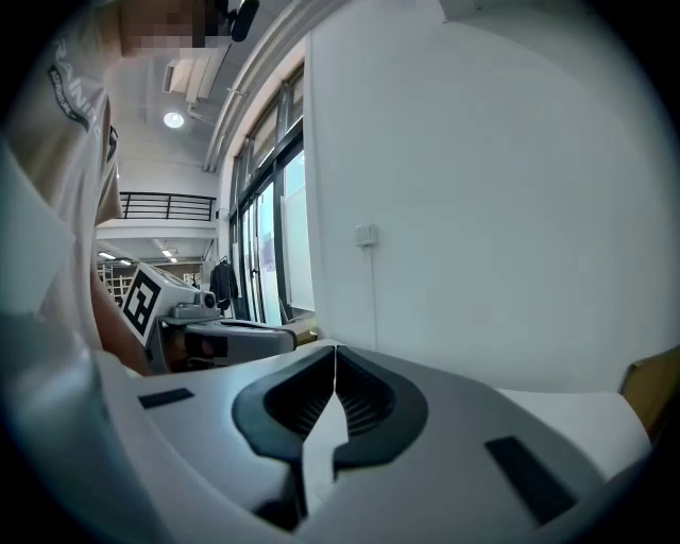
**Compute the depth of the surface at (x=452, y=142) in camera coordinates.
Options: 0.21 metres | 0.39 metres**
0.39 metres

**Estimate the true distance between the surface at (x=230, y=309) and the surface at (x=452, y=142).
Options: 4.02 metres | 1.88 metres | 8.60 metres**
4.02 metres

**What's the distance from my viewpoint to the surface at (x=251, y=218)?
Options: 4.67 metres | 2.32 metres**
2.32 metres

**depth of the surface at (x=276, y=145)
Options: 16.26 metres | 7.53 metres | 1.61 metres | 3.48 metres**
1.61 metres

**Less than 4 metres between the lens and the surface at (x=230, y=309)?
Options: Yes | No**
Yes

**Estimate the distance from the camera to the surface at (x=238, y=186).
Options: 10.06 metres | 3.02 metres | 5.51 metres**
3.02 metres

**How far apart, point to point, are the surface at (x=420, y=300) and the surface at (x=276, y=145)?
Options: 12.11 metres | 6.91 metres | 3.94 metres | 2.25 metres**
2.25 metres

